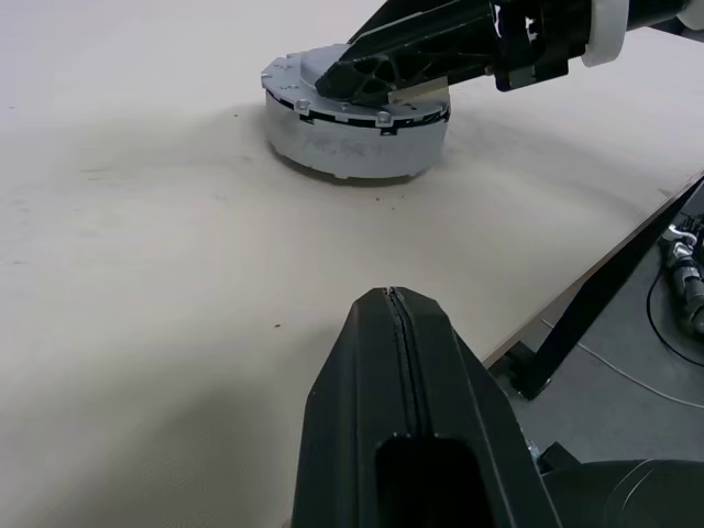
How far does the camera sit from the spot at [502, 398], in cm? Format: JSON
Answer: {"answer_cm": 6.6}
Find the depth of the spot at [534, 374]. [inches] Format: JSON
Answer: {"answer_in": 37.2}
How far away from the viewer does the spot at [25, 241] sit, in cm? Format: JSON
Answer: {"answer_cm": 14.4}
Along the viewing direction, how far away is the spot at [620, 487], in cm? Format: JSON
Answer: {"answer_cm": 31.5}
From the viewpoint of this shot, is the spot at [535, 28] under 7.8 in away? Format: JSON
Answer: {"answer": true}
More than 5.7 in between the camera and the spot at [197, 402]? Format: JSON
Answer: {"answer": false}
